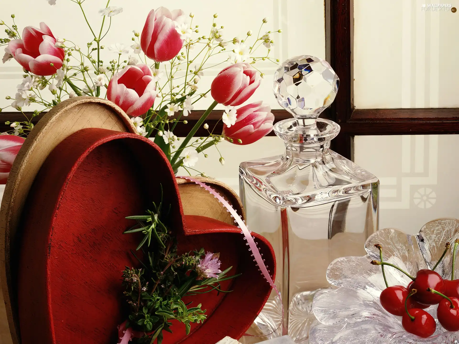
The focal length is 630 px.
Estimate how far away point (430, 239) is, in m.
0.515
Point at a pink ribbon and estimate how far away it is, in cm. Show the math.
Position in the image: (245, 237)
Endpoints: (189, 176), (282, 321)
Size in pixels = √((282 - 189)² + (321 - 176)²) = 172 px
True size ≈ 13.2 cm
Depth = focal length × true size / size in pixels = 630 × 13.2 / 172 = 48.3 cm
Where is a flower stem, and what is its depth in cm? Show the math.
Position in the image: (193, 132)
Endpoints: (171, 164), (215, 101)
Size in pixels = √((215 - 171)² + (164 - 101)²) = 77 px
True size ≈ 6.3 cm
Depth = focal length × true size / size in pixels = 630 × 6.3 / 77 = 51.5 cm
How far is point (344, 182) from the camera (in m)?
0.509
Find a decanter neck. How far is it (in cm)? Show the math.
Position in the image: (306, 138)
Endpoints: (275, 134), (337, 134)
Size in pixels = 337 - 275 = 62 px
True size ≈ 5.0 cm
Depth = focal length × true size / size in pixels = 630 × 5.0 / 62 = 50.8 cm
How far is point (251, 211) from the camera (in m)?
0.548
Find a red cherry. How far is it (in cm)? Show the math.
Position in the image: (395, 299)
Endpoints: (382, 291), (410, 308)
Size in pixels = √((410 - 382)² + (308 - 291)²) = 33 px
True size ≈ 2.3 cm
Depth = focal length × true size / size in pixels = 630 × 2.3 / 33 = 43.9 cm
